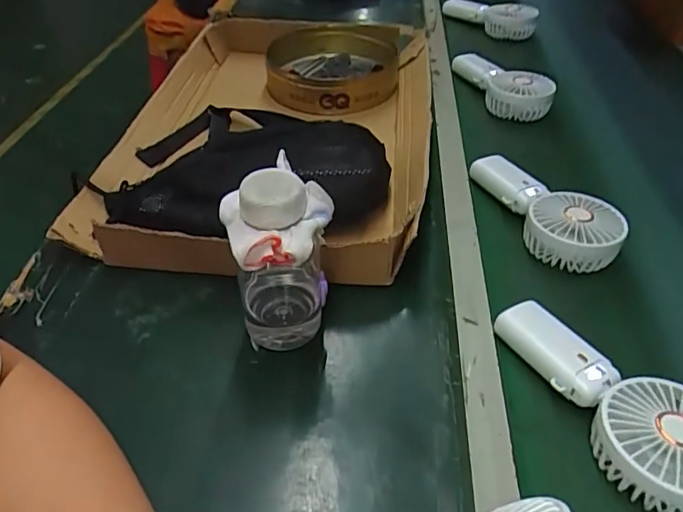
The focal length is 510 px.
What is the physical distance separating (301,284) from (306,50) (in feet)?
1.758

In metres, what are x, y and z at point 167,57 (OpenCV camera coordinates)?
(-0.438, -0.501, 1.267)

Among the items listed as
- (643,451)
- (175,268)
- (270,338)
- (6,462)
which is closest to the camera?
(6,462)

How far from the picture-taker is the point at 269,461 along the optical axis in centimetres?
35.7

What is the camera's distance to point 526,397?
40.6 cm

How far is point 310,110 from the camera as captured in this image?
68.2cm

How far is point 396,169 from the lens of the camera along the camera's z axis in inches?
23.46

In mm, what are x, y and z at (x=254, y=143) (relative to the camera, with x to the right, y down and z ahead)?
(-86, -111, 500)

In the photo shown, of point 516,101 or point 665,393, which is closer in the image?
point 665,393

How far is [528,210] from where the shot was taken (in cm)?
53.4

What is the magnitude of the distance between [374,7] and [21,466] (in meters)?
1.078

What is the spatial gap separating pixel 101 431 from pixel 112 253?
193mm

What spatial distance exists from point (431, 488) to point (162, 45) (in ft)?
4.089

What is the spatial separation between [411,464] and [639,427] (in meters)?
0.153

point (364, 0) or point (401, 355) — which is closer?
point (401, 355)

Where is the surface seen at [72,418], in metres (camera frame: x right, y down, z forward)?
(-0.167, 0.101, 0.308)

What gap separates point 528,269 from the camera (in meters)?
0.541

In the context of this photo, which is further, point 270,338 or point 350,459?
point 270,338

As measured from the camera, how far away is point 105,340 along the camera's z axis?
0.418 m

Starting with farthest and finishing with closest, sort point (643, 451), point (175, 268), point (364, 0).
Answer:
point (364, 0) → point (175, 268) → point (643, 451)

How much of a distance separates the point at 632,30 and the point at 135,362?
3.287 feet

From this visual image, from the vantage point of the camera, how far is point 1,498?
0.262 meters

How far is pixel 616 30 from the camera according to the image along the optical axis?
3.127 feet
